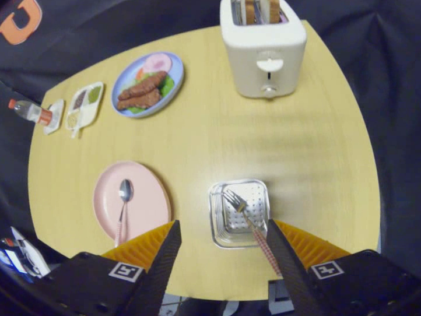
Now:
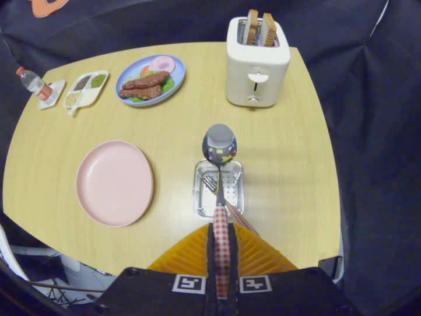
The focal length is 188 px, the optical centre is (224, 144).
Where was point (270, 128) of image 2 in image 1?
[295, 121]
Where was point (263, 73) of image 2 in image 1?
[275, 57]
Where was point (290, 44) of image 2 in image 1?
[300, 17]
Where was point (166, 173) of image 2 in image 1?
[182, 190]
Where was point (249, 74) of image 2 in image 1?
[258, 61]
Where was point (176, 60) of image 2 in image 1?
[172, 56]
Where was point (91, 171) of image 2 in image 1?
[105, 196]
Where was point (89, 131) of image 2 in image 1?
[95, 151]
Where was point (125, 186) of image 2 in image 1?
[142, 208]
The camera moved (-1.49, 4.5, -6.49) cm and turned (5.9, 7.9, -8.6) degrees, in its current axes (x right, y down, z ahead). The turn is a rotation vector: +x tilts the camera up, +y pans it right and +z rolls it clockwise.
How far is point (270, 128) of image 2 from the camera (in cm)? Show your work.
Match in image 1: (295, 121)
Lens distortion: small
With the camera's turn undone = (295, 121) rotated by (-5.9, -7.9, 8.6) degrees = (268, 149)
Parallax in y = 149 - 128 = 21 px
Pixels from centre = 149 - 144 = 5 px
Depth = (focal length * move down - pixels from centre * move ahead) / parallax = (188 * 4.5 - 5 * (-6.49)) / 21 = (846 - (-32.45)) / 21 = 878.45 / 21 = 41.8 cm
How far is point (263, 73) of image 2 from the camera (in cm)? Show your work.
Match in image 1: (275, 57)
Lens distortion: too large to triangulate
Depth by eye ~ 31.3 cm
